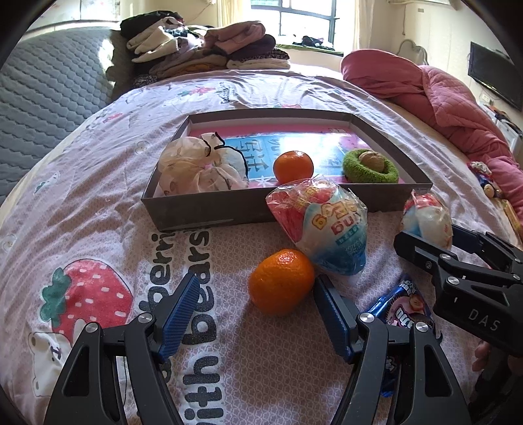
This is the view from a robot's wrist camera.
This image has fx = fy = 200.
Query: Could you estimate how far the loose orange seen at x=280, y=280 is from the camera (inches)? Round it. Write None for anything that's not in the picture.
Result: The camera's distance to the loose orange seen at x=280, y=280 comes out to 4 inches.
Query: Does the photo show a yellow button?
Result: No.
